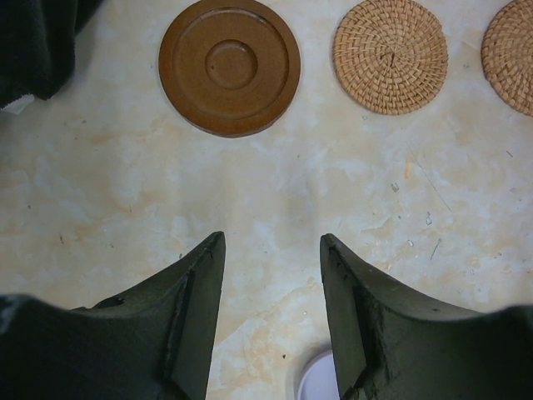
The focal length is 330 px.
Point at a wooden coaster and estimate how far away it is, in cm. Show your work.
Location: (230, 54)
Opposite edges: (159, 68), (300, 68)
Apparent size = 300 − 159 = 141 px
True size ≈ 10.8 cm
Depth = focal length × true size ÷ apparent size = 330 × 10.8 ÷ 141 = 25.3 cm
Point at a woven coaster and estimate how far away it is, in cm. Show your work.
Location: (389, 45)
Opposite edges: (333, 57), (447, 57)
Apparent size = 447 − 333 = 114 px
True size ≈ 9.7 cm
Depth = focal length × true size ÷ apparent size = 330 × 9.7 ÷ 114 = 28.1 cm
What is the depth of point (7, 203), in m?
0.24
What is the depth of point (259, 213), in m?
0.26
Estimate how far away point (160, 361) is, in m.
0.07
